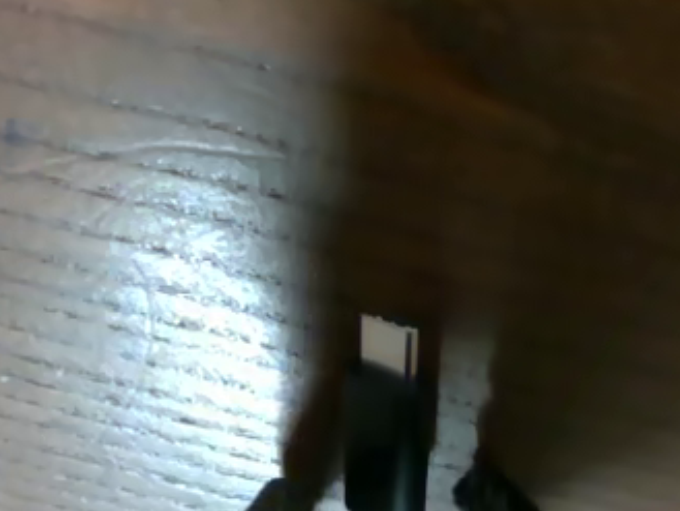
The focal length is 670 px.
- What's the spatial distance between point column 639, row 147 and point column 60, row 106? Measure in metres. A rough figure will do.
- They're about 0.07 m apart.
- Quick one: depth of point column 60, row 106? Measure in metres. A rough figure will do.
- The depth is 0.08 m.
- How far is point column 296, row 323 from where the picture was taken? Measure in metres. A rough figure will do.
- Roughly 0.09 m from the viewpoint.
